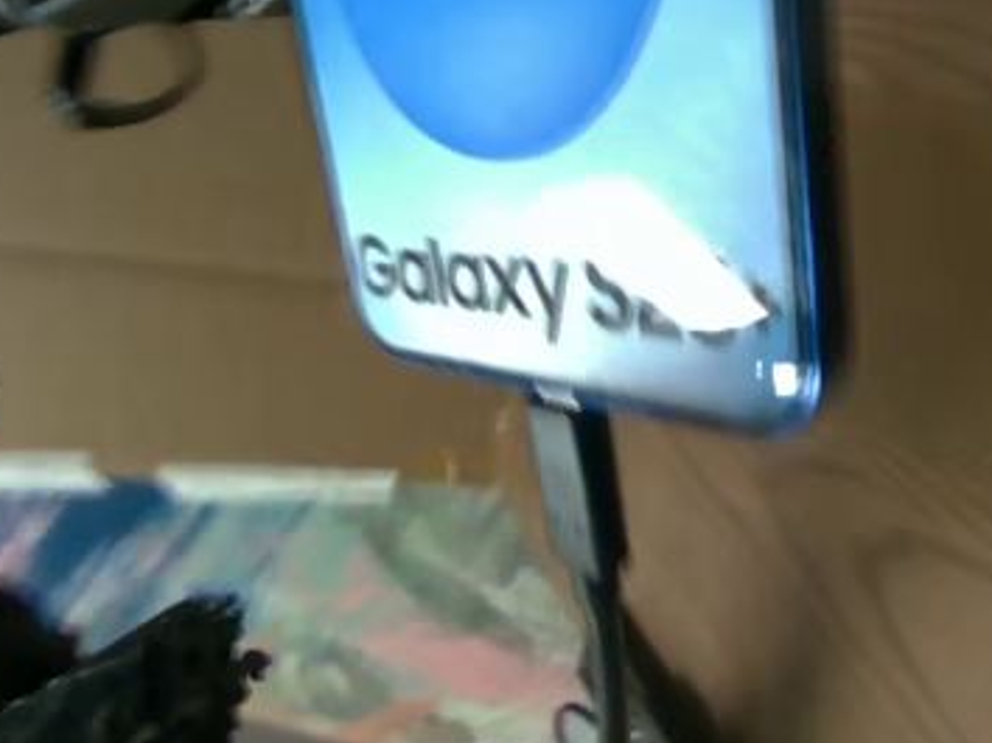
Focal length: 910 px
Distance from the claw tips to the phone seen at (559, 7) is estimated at 6.6 centimeters.
